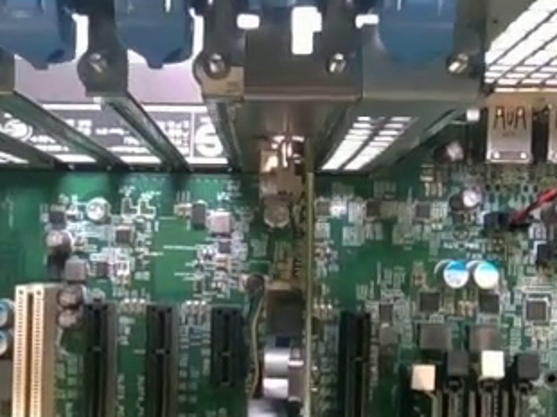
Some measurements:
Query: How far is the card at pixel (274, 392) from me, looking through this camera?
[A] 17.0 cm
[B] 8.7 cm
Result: A
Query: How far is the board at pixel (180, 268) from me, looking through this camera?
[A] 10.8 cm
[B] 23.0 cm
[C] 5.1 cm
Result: B
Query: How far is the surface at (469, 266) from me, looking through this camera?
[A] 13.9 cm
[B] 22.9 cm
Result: B
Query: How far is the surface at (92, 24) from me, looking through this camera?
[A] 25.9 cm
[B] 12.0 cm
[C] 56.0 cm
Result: B
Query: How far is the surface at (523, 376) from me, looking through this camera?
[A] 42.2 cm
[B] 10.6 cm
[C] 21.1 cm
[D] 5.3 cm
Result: C
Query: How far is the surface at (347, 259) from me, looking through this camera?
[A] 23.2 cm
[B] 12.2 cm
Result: A
